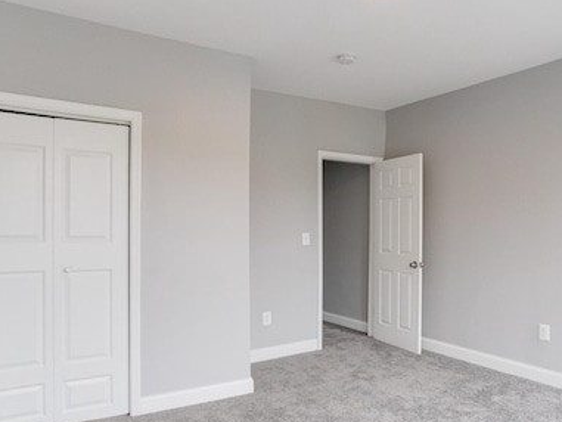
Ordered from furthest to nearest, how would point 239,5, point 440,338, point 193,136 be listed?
point 440,338, point 193,136, point 239,5

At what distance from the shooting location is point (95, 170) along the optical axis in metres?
3.14

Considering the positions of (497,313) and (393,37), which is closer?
(393,37)

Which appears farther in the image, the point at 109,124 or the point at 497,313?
the point at 497,313

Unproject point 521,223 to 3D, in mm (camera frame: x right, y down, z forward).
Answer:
(2058, 107, 3732)

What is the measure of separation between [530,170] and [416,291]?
1.55m

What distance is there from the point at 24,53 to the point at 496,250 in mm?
3802

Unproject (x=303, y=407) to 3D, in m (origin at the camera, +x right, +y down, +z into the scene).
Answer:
(0.16, 1.38, 3.14)

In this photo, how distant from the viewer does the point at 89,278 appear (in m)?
3.09

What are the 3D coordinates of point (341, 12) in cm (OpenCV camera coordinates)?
(39, -122, 289)

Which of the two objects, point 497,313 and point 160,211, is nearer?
point 160,211

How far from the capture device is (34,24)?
302 centimetres

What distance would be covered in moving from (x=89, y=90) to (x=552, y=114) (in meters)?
3.42

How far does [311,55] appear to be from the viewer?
11.9 ft

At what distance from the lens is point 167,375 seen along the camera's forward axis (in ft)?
10.7

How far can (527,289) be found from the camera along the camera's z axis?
365 centimetres

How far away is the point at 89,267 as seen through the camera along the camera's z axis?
3.09 metres

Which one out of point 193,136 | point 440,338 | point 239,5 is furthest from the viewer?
point 440,338

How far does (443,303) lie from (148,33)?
11.4 ft

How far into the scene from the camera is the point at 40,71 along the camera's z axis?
301 cm

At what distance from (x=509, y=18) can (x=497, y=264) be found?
2.06 metres

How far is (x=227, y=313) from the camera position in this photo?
3.50 m

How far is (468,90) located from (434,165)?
2.57 ft
